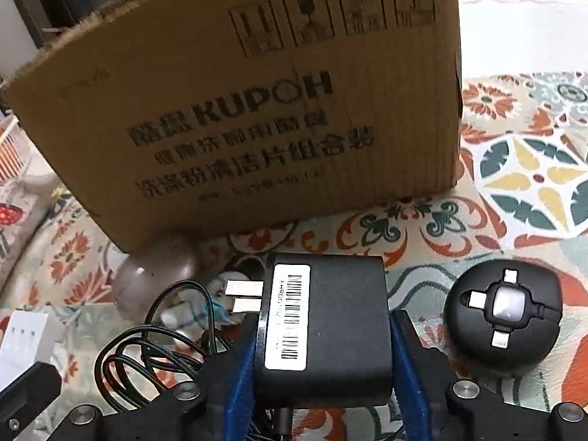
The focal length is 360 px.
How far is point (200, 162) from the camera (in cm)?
17.8
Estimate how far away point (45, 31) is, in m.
1.11
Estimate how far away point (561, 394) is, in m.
0.12
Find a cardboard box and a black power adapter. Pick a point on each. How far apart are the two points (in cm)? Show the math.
Cardboard box: at (283, 79), depth: about 14.6 cm
Black power adapter: at (323, 334), depth: about 10.5 cm
Gap across the image: about 9.7 cm
Depth gap = 14.6 - 10.5 = 4.1 cm
Total distance = sqrt(gap across the image^2 + depth gap^2) = sqrt(9.7^2 + 4.1^2) = 10.5 cm
